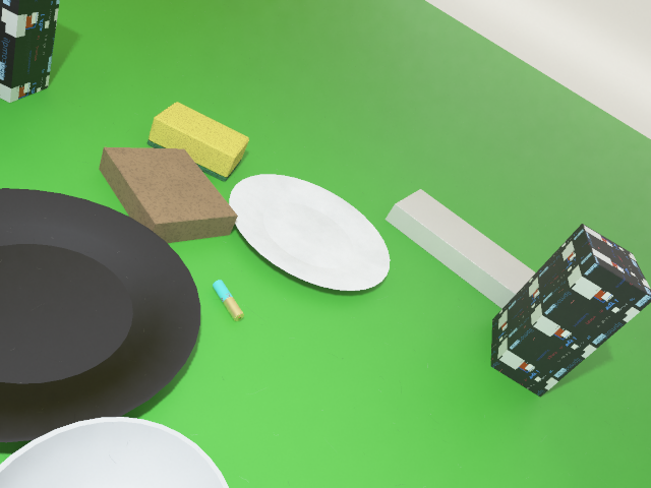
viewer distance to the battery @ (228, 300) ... 45 centimeters
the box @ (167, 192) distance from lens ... 50 centimeters
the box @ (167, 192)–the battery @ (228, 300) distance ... 14 centimeters
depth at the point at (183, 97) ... 75 centimeters
